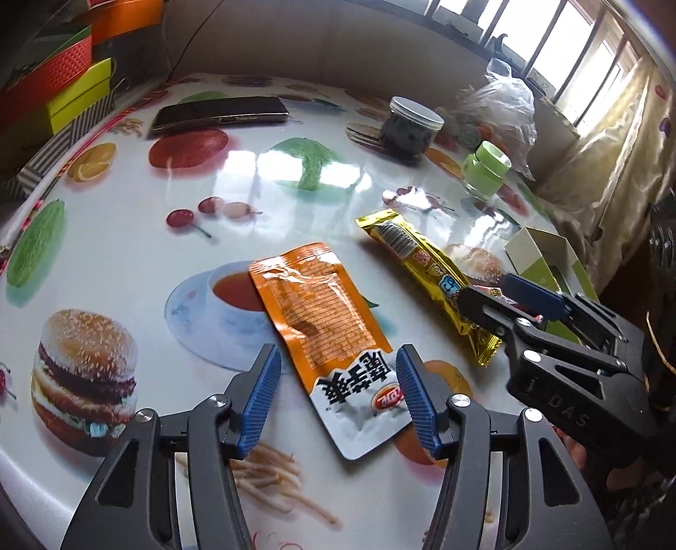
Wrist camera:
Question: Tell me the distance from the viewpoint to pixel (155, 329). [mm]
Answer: Somewhere near 114 mm.

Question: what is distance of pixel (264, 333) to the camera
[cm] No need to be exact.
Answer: Somewhere near 13 cm.

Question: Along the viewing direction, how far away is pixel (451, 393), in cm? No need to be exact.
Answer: It's about 8 cm away.

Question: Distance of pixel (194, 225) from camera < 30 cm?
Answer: Yep

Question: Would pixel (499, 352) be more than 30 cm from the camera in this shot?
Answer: Nope

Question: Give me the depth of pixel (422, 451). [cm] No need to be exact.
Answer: 12 cm from the camera.

